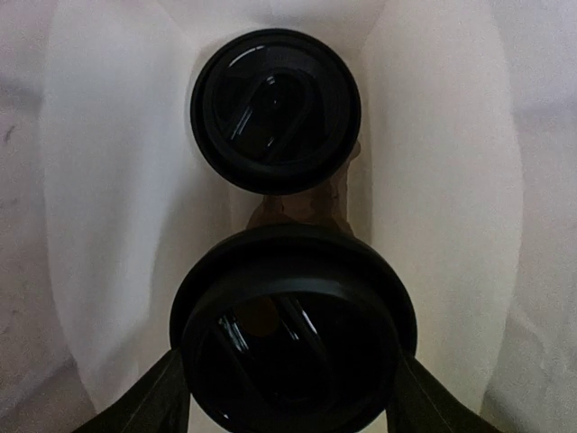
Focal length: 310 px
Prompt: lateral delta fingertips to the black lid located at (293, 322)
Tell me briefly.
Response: Estimate: 2 millimeters right.

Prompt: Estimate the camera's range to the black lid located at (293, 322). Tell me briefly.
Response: 86 millimeters from the camera.

